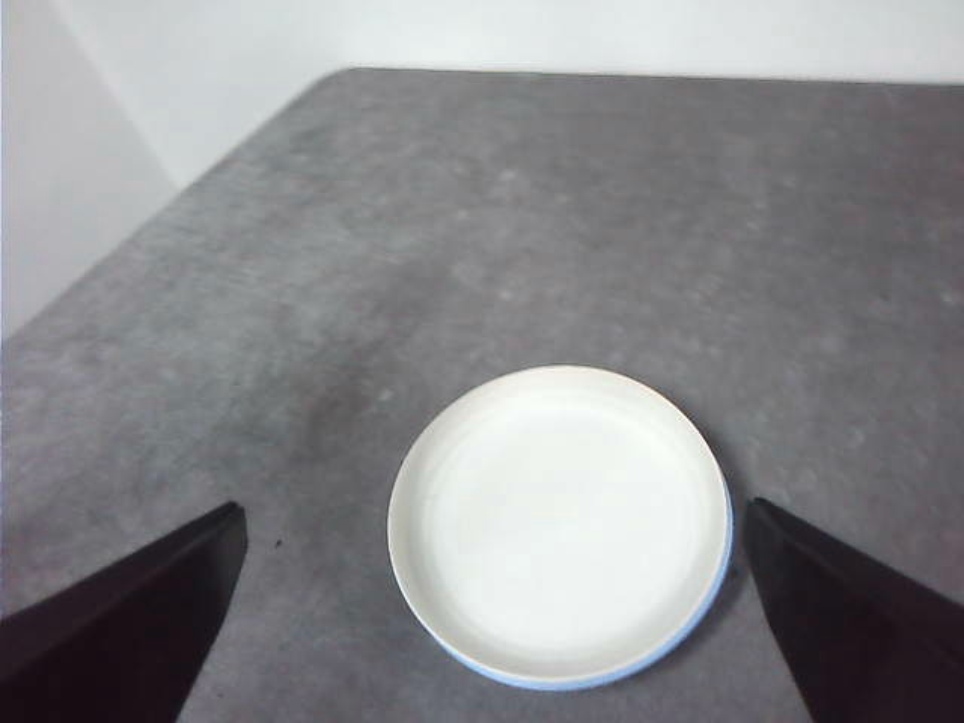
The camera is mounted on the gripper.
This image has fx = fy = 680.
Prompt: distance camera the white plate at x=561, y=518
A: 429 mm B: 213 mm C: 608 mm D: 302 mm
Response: A

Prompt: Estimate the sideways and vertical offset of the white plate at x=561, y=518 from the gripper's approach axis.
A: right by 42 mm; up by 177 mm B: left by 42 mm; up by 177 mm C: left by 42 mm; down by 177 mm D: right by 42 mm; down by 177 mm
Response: D

